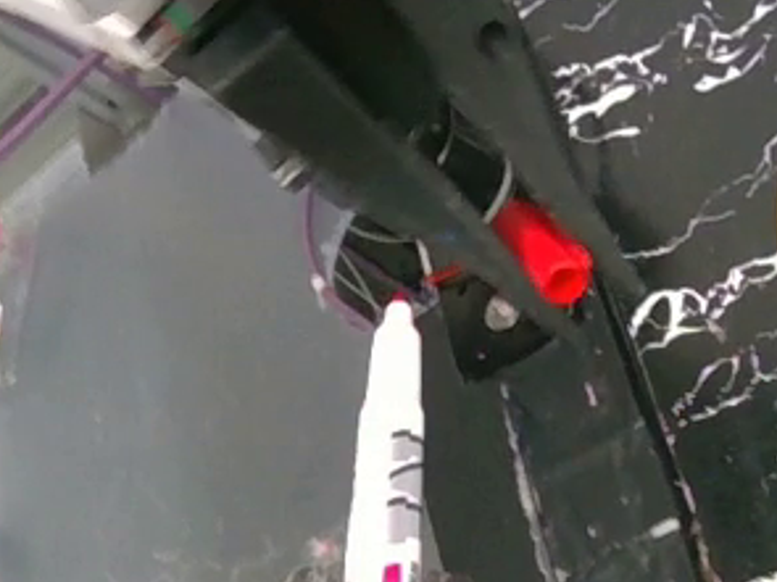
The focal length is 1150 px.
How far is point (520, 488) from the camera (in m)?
0.530
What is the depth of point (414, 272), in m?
0.614
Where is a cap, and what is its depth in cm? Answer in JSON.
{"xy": [543, 256], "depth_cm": 27.6}
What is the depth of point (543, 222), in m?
0.278
